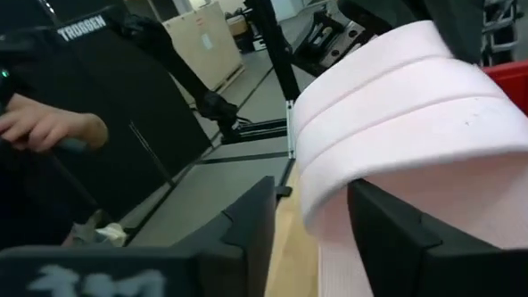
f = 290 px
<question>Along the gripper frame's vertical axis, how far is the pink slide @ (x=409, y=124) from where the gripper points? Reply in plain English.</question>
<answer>Offset is 25 mm up.</answer>
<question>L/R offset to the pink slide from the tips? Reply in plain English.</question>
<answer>For the pink slide: 33 mm to the right.</answer>
